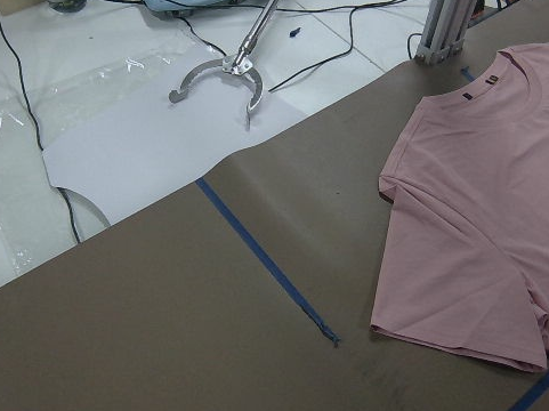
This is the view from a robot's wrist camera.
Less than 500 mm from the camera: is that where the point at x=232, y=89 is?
No.

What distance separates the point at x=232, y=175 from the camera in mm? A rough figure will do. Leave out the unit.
633

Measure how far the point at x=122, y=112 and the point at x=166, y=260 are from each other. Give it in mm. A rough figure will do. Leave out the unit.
352

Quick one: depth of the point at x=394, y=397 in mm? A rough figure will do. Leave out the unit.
491

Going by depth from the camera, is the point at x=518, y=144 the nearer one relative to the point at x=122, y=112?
Yes.

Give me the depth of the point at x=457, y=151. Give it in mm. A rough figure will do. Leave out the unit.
663

